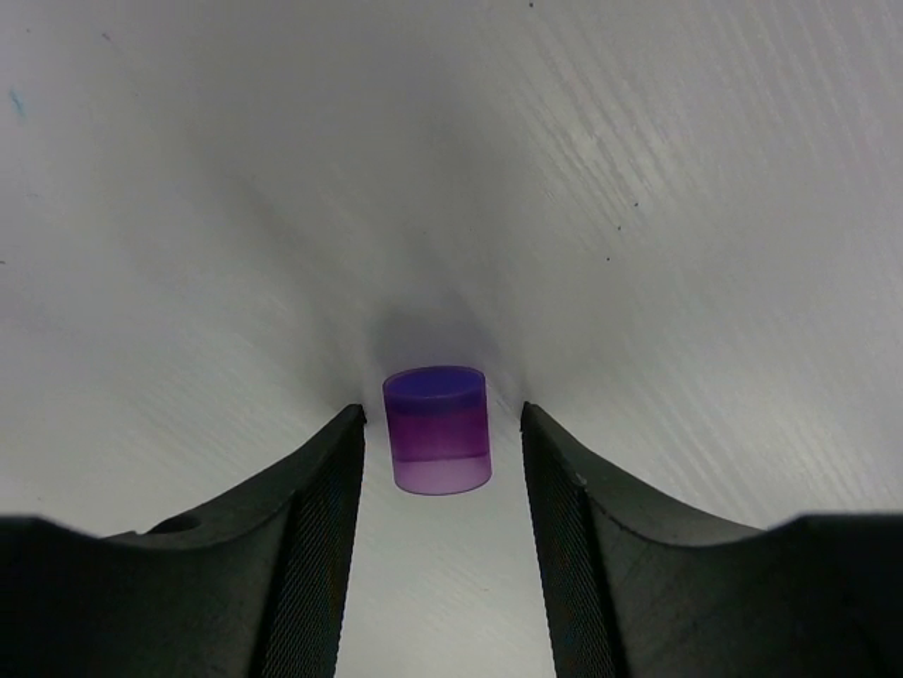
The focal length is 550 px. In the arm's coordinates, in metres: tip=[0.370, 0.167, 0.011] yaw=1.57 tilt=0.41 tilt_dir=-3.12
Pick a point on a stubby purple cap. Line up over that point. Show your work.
Stubby purple cap: pixel (439, 428)
Going straight down, the gripper lands at: (441, 417)
Offset right in the image ≈ 0.000 m
Offset up in the image ≈ 0.005 m
Image right, in the arm's axes = (cos(yaw), sin(yaw)) = (cos(1.57), sin(1.57)) = (0.001, 1.000)
Image up, in the arm's axes = (-sin(yaw), cos(yaw)) = (-1.000, 0.001)
Move = offset right × image right + offset up × image up = 0.000 × (0.001, 1.000) + 0.005 × (-1.000, 0.001) = (-0.005, 0.000) m
Target = tip + move = (0.370, 0.167) + (-0.005, 0.000) = (0.365, 0.167) m
Distance to move = √((-0.005)² + 0.000²) = 0.005 m
Lined up before the move (within 0.02 m)? 0.005 < 0.02, so yes
